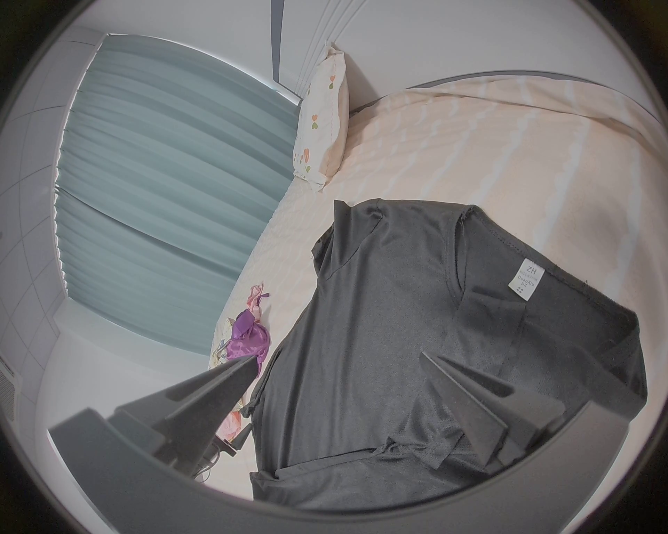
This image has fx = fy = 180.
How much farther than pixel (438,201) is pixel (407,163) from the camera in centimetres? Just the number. 7.3
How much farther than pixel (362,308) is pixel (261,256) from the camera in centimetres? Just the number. 66.4
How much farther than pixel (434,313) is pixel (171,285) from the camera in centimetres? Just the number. 127.9
